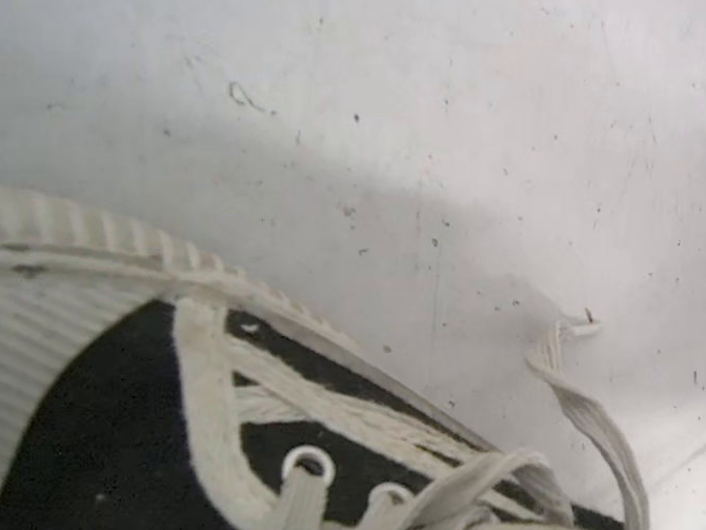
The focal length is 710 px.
Pixel [127, 519] is at a depth of 0.116 m.
Relative to pixel [253, 463], pixel [239, 203] is further back by 0.049 m.
Between pixel [436, 508] and pixel [425, 393], the one closer to the camera is pixel [436, 508].
Pixel [269, 154] sits 0.167 m from the camera.
In camera coordinates, pixel [314, 159] has a depth of 0.171 m.
